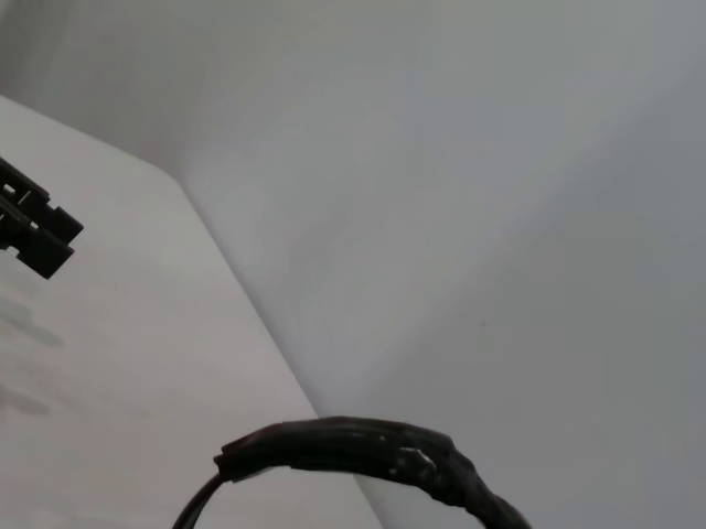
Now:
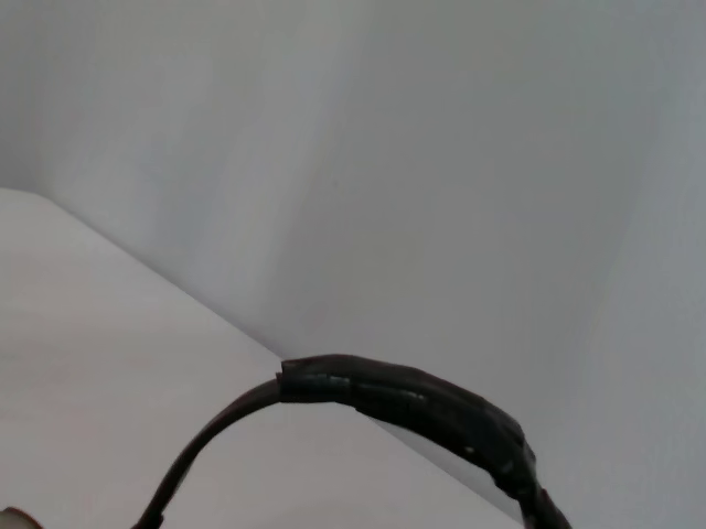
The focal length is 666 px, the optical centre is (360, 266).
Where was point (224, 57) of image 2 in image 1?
[411, 134]
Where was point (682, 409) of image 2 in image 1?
out of view
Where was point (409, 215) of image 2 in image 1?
[555, 408]
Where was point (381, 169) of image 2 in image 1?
[541, 340]
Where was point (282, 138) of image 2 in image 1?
[442, 248]
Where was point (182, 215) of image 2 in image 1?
[304, 269]
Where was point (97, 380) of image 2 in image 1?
[167, 475]
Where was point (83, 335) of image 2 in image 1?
[168, 397]
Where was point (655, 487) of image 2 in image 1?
out of view
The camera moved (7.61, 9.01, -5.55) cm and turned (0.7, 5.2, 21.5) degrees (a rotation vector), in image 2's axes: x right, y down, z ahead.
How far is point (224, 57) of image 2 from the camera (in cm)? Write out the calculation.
Same point in image 1: (411, 134)
Lens distortion: small
Without the rotation = (411, 134) rotated by (-0.7, -5.2, -21.5) degrees = (302, 144)
Disparity in y = 144 - 57 = 87 px
Pixels from centre = 144 - 266 = -122 px
Depth = (focal length * move down - pixels from centre * move ahead) / disparity = (666 * 9.01 - (-122) * (-5.55)) / 87 = (6000.66 - 677.1) / 87 = 5323.56 / 87 = 61.2 cm
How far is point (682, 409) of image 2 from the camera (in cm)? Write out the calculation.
Same point in image 1: out of view, so can't triangulate
Depth by eye: about 38.9 cm
